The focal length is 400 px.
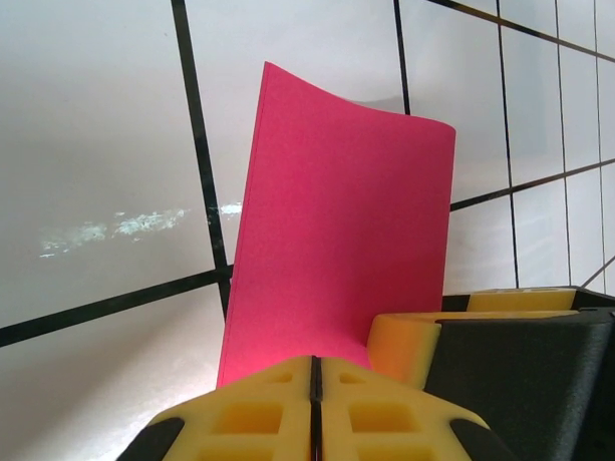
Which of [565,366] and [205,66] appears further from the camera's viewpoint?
[205,66]

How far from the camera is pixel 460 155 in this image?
20.3 centimetres

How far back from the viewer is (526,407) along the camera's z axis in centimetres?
9.2

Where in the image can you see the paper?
(337,250)

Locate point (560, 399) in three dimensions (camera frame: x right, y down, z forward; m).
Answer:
(0.057, 0.038, 0.088)

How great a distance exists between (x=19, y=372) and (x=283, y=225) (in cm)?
7.7

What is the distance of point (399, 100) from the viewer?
0.556 feet

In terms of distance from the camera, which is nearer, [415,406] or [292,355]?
[415,406]

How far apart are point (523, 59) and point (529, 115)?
0.117 feet

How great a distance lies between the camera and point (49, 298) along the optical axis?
0.09m

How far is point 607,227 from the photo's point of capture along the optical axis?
38.8 centimetres

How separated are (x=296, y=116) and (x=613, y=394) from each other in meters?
0.12

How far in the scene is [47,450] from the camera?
89 millimetres

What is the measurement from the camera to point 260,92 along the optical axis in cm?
12.4

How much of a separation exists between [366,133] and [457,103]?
7.7cm

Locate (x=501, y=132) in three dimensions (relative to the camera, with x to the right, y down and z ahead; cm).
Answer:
(11.5, -5.8, 23.3)

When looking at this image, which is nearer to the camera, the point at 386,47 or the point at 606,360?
the point at 606,360

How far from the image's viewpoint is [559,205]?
29.9cm
